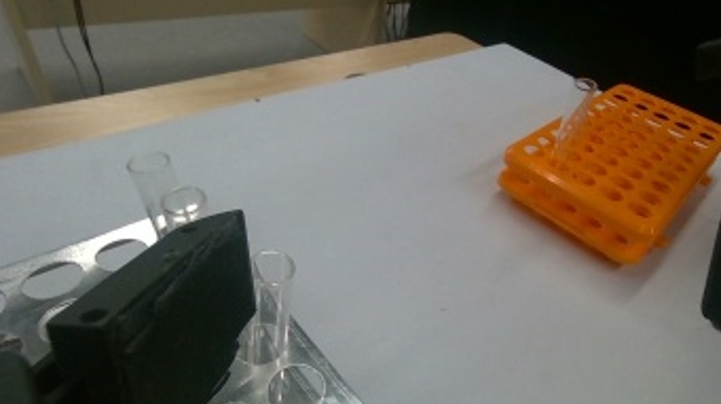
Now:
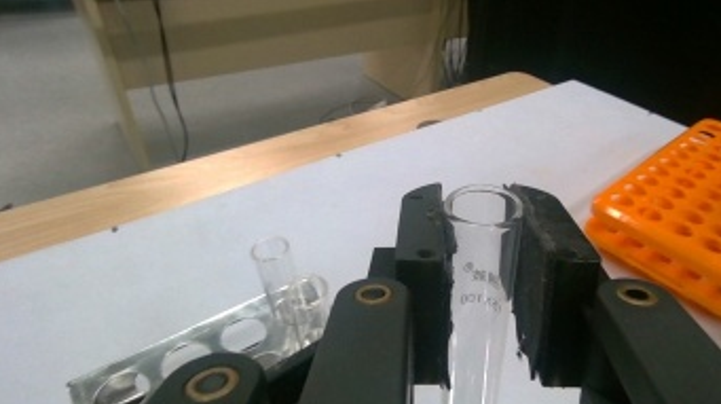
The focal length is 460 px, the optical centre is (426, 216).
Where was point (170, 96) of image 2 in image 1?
[81, 40]
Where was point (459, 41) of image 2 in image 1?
[403, 7]
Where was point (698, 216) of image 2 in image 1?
[602, 169]
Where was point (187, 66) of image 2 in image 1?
[100, 8]
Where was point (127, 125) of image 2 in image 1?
[31, 72]
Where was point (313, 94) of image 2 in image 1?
[248, 51]
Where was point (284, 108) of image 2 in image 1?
[215, 65]
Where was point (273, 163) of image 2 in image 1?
[186, 106]
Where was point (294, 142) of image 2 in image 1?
[211, 86]
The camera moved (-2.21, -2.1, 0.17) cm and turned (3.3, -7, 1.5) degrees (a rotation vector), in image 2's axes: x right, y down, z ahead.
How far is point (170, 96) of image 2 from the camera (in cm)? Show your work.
In image 1: (81, 40)
Lens distortion: small
With the camera's turn undone = (81, 40) rotated by (-3.3, 7, -1.5) degrees = (163, 89)
Shift in x = 163 - 170 = -7 px, too small to triangulate
Depth by eye ≈ 140.7 cm
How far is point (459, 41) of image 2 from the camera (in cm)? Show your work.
In image 1: (403, 7)
Lens distortion: small
With the camera's turn undone = (403, 7) rotated by (-3.3, 7, -1.5) degrees = (454, 38)
Shift in x = 454 - 459 = -5 px, too small to triangulate
Depth by eye ≈ 189.7 cm
